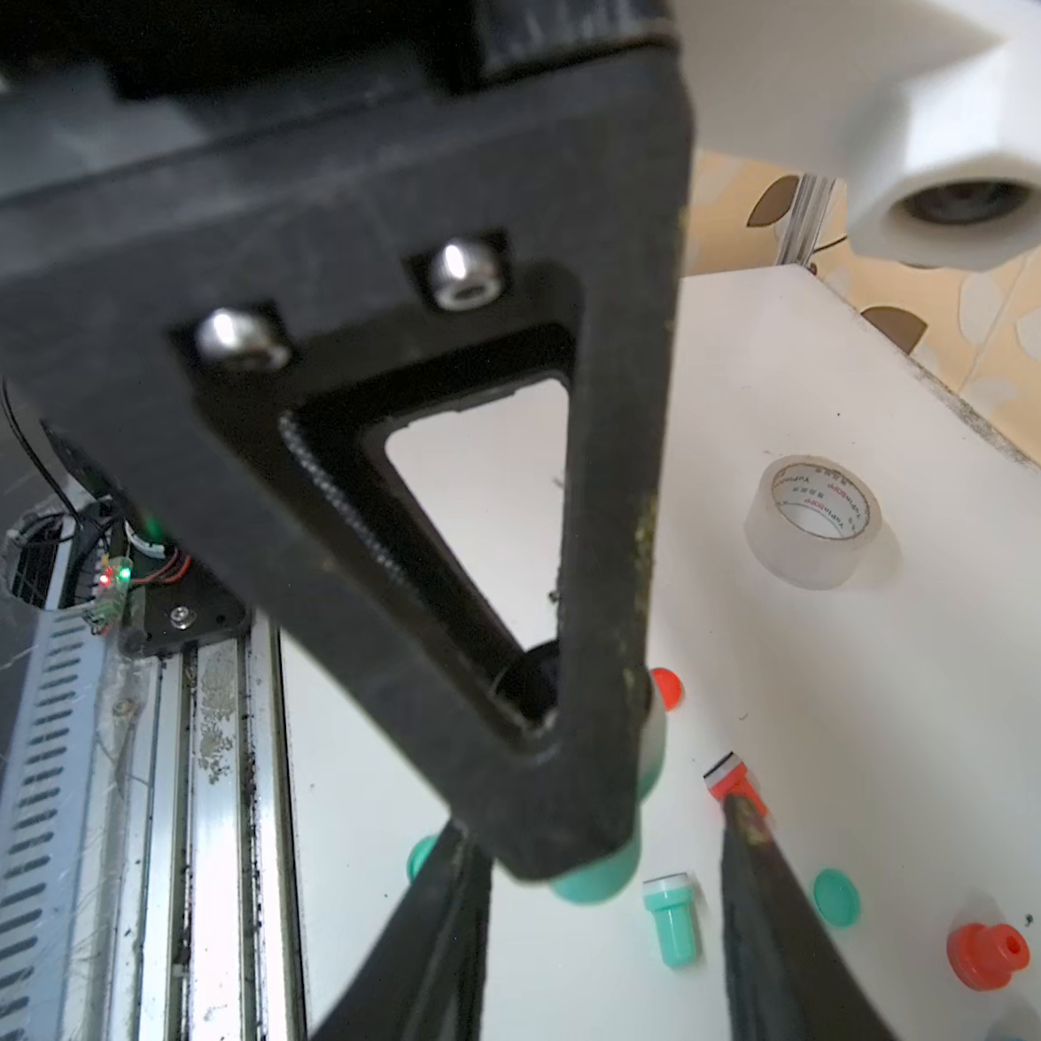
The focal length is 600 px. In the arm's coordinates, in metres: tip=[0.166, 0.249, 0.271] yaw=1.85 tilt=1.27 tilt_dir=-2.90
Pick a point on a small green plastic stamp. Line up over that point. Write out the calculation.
Small green plastic stamp: at (665, 891)
Going straight down, the gripper lands at: (609, 839)
Offset right in the image ≈ 0.056 m
Offset up in the image ≈ 0.058 m, ignoring height (the point only appears below the landing spot because of the viewpoint)
Image right, in the arm's axes = (cos(yaw), sin(yaw)) = (cos(1.85), sin(1.85)) = (-0.276, 0.961)
Image up, in the arm's axes = (-sin(yaw), cos(yaw)) = (-0.961, -0.276)
Move = offset right * image right + offset up * image up = 0.056 * (-0.276, 0.961) + 0.058 * (-0.961, -0.276) = (-0.071, 0.038) m
Goal = tip + move = (0.166, 0.249) + (-0.071, 0.038) = (0.095, 0.287) m
Distance to move = sqrt((-0.071)^2 + 0.038^2) = 0.081 m
Lined up before the move (within 0.02 m)? 0.081 >= 0.02, so no
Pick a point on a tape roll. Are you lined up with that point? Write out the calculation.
Tape roll: at (813, 540)
Going straight down, the gripper lands at: (609, 839)
Offset right in the image ≈ 0.178 m
Offset up in the image ≈ 0.273 m
Image right, in the arm's axes = (cos(yaw), sin(yaw)) = (cos(1.85), sin(1.85)) = (-0.276, 0.961)
Image up, in the arm's axes = (-sin(yaw), cos(yaw)) = (-0.961, -0.276)
Move = offset right * image right + offset up * image up = 0.178 * (-0.276, 0.961) + 0.273 * (-0.961, -0.276) = (-0.311, 0.096) m
Goal = tip + move = (0.166, 0.249) + (-0.311, 0.096) = (-0.145, 0.345) m
Distance to move = sqrt((-0.311)^2 + 0.096^2) = 0.325 m
Lined up (within 0.02 m)? 0.325 >= 0.02, so no
